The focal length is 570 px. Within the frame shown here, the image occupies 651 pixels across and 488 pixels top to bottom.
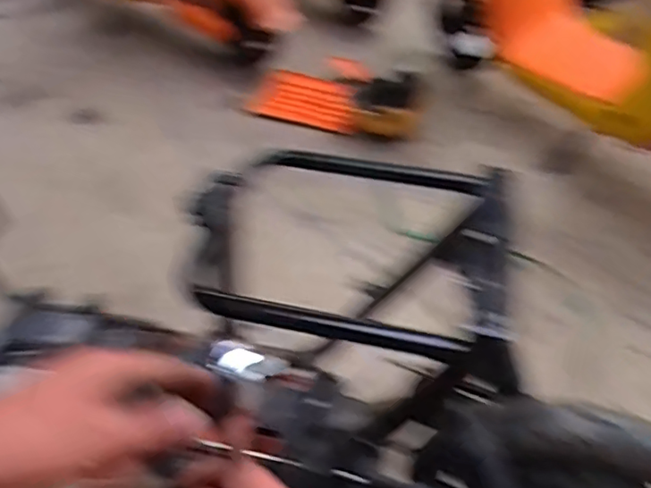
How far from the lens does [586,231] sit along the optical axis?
152.0 centimetres

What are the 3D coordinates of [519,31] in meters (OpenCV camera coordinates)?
(0.627, -0.687, 1.840)

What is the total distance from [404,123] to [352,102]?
177 millimetres

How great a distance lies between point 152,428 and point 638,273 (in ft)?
4.498

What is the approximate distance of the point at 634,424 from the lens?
1.909 feet

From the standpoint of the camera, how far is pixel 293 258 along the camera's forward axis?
156.8cm

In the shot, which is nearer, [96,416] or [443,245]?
[96,416]

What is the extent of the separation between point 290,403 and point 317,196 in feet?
2.619

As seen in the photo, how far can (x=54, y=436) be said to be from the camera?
32.3 centimetres

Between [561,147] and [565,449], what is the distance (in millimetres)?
1332

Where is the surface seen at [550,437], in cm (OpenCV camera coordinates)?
(22.9, 19.7, 57.8)

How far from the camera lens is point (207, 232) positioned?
0.495 meters

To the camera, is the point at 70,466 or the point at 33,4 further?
the point at 33,4

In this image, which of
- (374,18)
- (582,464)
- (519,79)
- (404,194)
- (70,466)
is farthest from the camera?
(374,18)

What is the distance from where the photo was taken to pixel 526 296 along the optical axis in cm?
121.9

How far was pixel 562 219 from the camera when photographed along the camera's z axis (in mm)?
1537

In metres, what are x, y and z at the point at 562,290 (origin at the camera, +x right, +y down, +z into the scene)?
(0.505, 0.100, 1.213)

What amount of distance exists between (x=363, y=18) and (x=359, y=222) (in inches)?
48.12

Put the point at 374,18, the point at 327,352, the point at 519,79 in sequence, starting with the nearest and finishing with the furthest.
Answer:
the point at 327,352
the point at 519,79
the point at 374,18

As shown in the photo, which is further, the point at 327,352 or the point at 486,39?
the point at 486,39

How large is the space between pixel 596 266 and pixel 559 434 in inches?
36.31

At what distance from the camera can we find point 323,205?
58.76 inches

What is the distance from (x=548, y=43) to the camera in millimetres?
1795
